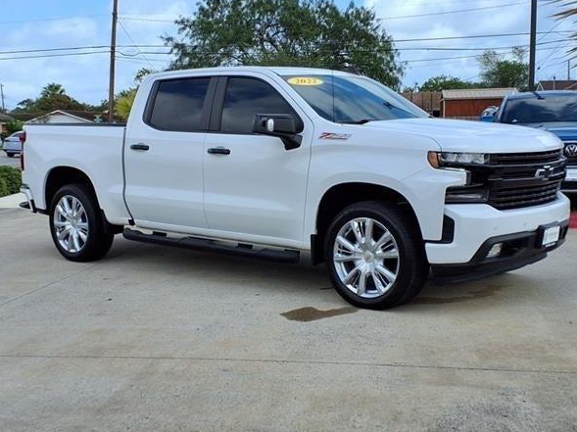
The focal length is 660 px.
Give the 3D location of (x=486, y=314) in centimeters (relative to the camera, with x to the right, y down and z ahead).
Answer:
(152, 76, 504)

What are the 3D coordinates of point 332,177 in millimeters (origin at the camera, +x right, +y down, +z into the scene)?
(354, -307, 5259)

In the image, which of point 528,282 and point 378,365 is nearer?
point 378,365

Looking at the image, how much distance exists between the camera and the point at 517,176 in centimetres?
488

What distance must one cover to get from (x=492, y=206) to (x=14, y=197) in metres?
11.6

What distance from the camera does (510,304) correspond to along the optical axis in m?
5.30

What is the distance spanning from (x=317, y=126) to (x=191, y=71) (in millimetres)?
1826

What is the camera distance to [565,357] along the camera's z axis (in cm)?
411

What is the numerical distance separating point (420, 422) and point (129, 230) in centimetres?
445

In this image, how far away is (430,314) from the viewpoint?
5.07 meters

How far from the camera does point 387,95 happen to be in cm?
639

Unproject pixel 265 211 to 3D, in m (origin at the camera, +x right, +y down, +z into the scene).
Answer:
(-0.20, -0.04, 5.72)

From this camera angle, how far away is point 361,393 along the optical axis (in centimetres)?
374

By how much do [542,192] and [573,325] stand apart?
3.57ft

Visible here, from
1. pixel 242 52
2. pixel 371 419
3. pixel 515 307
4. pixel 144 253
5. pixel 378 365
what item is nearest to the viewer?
pixel 371 419

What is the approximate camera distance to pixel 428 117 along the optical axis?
6.25 metres

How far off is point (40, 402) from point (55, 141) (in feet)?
13.4

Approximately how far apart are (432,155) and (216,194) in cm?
216

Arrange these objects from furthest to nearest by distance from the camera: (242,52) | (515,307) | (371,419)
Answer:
(242,52), (515,307), (371,419)

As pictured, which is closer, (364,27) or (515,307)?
(515,307)

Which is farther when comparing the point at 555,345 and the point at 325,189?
the point at 325,189

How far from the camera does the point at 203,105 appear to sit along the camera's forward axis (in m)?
6.25

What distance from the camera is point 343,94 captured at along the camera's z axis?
587cm
